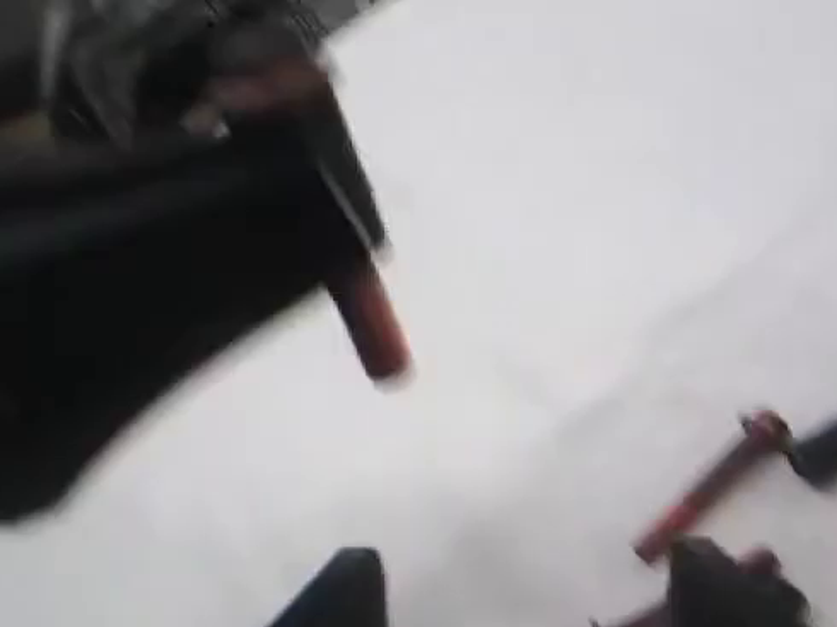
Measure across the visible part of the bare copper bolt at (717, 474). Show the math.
Actual span: about 7.2 cm
Endpoints: (634, 548), (780, 419)
Span in pixels = sqrt((780 - 634)^2 + (548 - 419)^2) = 195 px
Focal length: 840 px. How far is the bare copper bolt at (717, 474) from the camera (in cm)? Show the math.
Distance from the camera = focal length * actual span / span in pixels = 840 * 7.2 / 195 = 31.0 cm
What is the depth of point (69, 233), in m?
0.12
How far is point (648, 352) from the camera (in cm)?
36.5
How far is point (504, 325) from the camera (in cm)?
39.9
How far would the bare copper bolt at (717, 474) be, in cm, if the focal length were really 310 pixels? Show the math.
Distance from the camera = focal length * actual span / span in pixels = 310 * 7.2 / 195 = 11.4 cm
